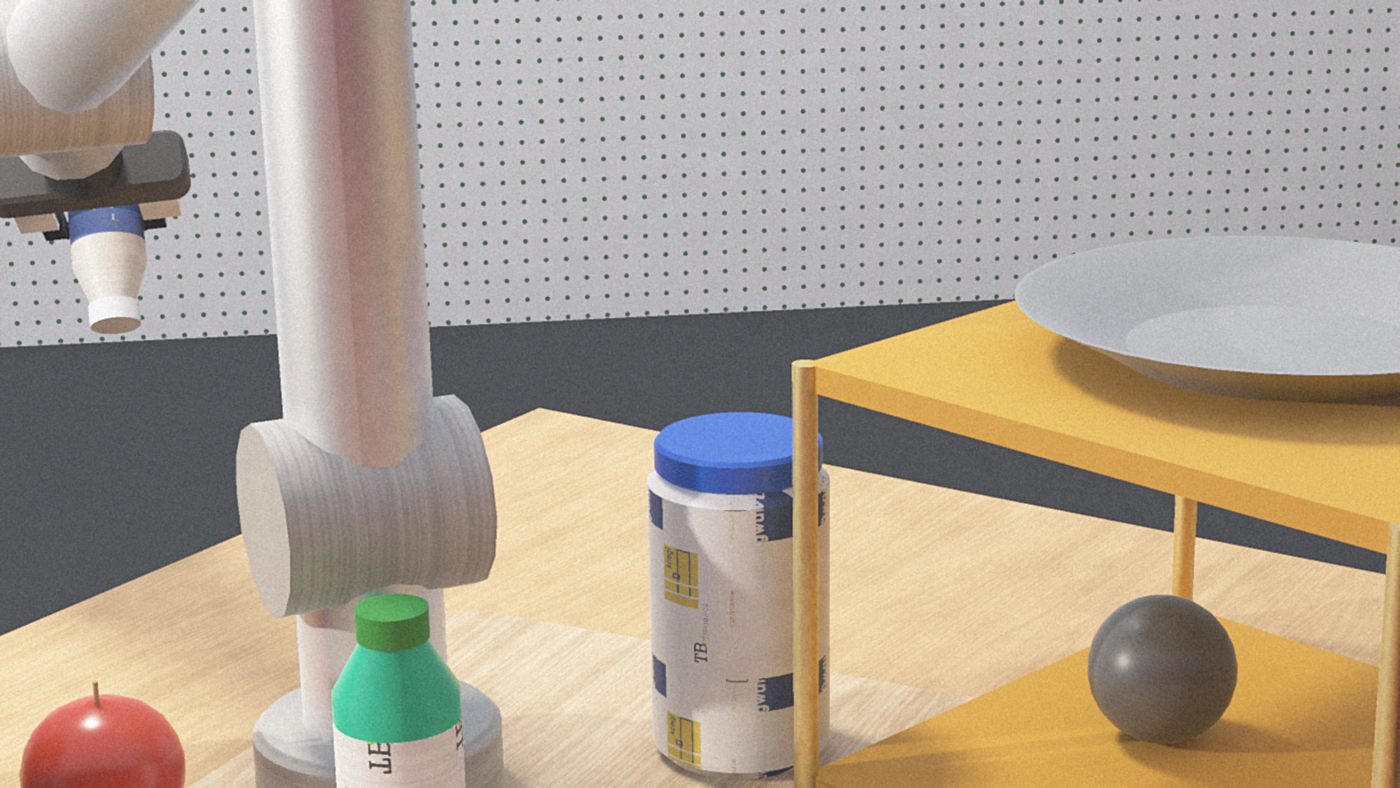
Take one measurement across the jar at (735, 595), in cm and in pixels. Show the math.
Actual span ≈ 6.5 cm
Edges: (650, 595), (792, 595)
Span in the image = 792 − 650 = 142 px
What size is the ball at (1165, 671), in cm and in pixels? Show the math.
Actual span ≈ 6.5 cm
Edges: (1109, 615), (1215, 721)
Span in the image = √((1215 − 1109)² + (721 − 615)²) = 150 px
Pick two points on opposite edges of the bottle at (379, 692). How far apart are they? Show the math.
Actual span ≈ 5.1 cm
Edges: (332, 695), (460, 689)
Span in the image = √((460 − 332)² + (695 − 689)²) = 128 px
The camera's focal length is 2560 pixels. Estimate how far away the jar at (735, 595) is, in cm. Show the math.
Distance from the camera = focal length × actual span ÷ span in the image = 2560 × 6.5 ÷ 142 = 117.2 cm
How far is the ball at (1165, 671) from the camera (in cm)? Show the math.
Distance from the camera = focal length × actual span ÷ span in the image = 2560 × 6.5 ÷ 150 = 110.9 cm
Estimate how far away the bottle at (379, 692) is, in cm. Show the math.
Distance from the camera = focal length × actual span ÷ span in the image = 2560 × 5.1 ÷ 128 = 102.0 cm
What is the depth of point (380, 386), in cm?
106.6
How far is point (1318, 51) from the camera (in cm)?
457.6
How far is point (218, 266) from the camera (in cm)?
444.5
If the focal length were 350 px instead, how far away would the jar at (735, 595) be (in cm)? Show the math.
Distance from the camera = focal length × actual span ÷ span in the image = 350 × 6.5 ÷ 142 = 16.0 cm
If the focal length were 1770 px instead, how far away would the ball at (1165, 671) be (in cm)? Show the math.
Distance from the camera = focal length × actual span ÷ span in the image = 1770 × 6.5 ÷ 150 = 76.7 cm
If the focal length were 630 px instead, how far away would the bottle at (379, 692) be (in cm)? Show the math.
Distance from the camera = focal length × actual span ÷ span in the image = 630 × 5.1 ÷ 128 = 25.1 cm
